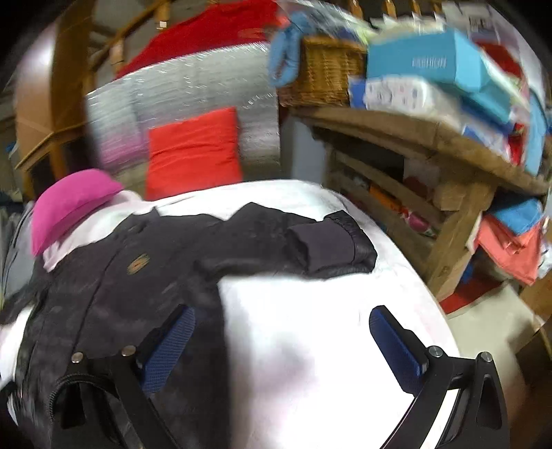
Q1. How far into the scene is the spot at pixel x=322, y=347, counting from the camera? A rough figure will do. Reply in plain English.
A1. The depth is 21 cm.

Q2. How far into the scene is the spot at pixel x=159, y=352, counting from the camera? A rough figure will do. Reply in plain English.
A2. The depth is 7 cm.

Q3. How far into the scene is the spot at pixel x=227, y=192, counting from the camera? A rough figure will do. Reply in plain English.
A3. The depth is 57 cm.

